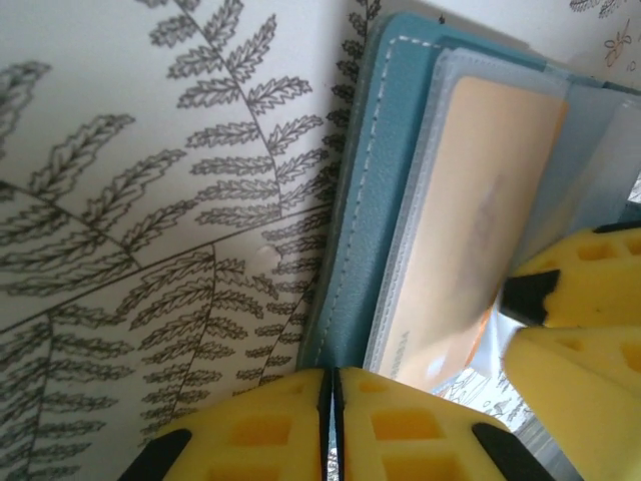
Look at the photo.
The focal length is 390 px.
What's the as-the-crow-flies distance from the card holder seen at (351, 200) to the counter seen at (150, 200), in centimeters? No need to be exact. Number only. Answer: 3
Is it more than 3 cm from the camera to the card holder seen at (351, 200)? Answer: yes
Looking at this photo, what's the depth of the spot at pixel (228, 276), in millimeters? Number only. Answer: 69
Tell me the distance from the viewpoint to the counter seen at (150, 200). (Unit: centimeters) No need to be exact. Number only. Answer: 6
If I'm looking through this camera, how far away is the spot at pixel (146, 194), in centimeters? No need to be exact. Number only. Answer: 5
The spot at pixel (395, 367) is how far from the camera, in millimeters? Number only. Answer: 99
